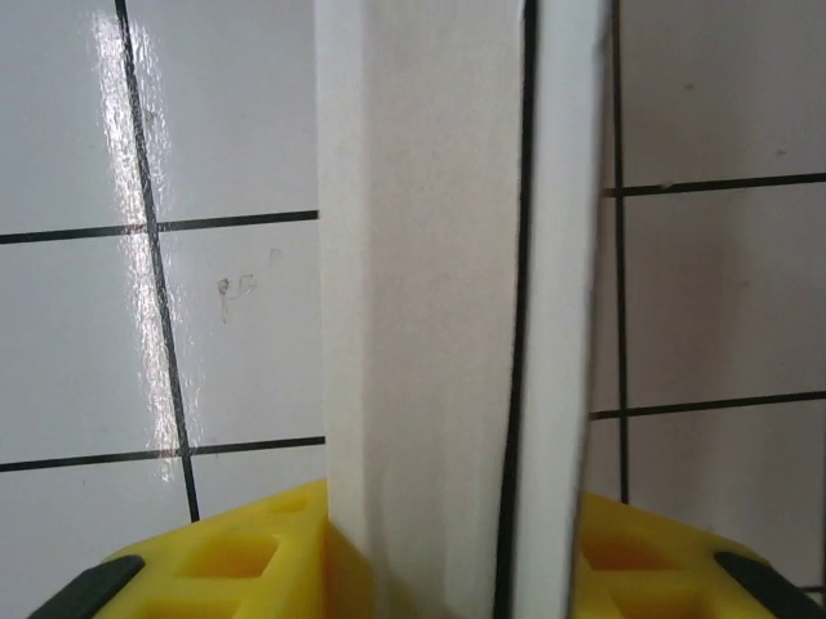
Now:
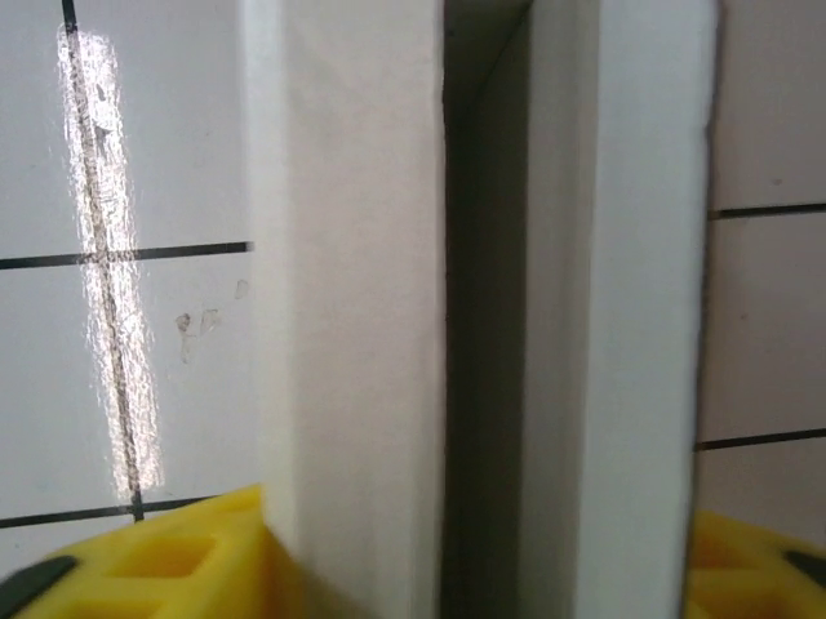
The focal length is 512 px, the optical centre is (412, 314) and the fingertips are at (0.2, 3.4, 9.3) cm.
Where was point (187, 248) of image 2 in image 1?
[226, 219]
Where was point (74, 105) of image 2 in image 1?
[128, 90]
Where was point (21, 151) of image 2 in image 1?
[82, 133]
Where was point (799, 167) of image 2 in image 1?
[803, 138]
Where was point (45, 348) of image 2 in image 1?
[105, 308]
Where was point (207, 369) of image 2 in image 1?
[244, 328]
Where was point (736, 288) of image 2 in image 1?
[738, 255]
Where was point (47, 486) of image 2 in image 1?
[107, 429]
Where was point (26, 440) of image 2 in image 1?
[90, 388]
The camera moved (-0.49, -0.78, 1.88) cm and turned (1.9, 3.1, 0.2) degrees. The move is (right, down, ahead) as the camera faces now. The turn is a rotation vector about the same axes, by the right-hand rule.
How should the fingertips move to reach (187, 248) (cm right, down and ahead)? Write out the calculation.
Match in image 1: (226, 219)
Lens distortion: small
Without the rotation = (226, 219) rotated by (-1.9, -3.1, -0.2) degrees = (195, 235)
Shift in y = 235 - 248 = -13 px
Pixels from centre = 235 - 314 = -79 px
Depth = (focal length · move down - pixels from centre · move ahead) / shift = (512 · (-0.78) - (-79) · 1.88) / (-13) = (-399.36 - (-148.52)) / (-13) = -250.84 / (-13) = 19.3 cm
Right of the camera = (x - centre x) · depth / focal length = (187 - 412) · 19.3 / 512 = -8.5 cm
Down from the camera = (y - centre y) · depth / focal length = (248 - 314) · 19.3 / 512 = -2.5 cm
From the fingertips = (right, down, depth) - fingertips = (-8.5, -2.5, 19.3) - (0.2, 3.4, 9.3) = (-8.7, -5.9, 10.0) cm
Is that point where the fingertips would close? no
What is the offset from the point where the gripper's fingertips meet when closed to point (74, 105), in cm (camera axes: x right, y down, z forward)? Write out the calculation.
Match in image 1: (128, 90)
Lens distortion: small
Without the rotation = (128, 90) rotated by (-1.9, -3.1, -0.2) degrees = (94, 104)
Shift in x = 94 - 74 = 20 px
Pixels from centre = 94 - 412 = -318 px
Depth = (focal length · move right - pixels from centre · move ahead) / shift = (512 · (-0.49) - (-318) · 1.88) / 20 = (-250.88 - (-597.84)) / 20 = 346.96 / 20 = 17.3 cm
Right of the camera ≈ -11.6 cm
Down from the camera ≈ -7.2 cm
From the fingertips = (right, down, depth) - fingertips = (-11.6, -7.2, 17.3) - (0.2, 3.4, 9.3) = (-11.8, -10.6, 8.0) cm
Is that point where the fingertips would close? no
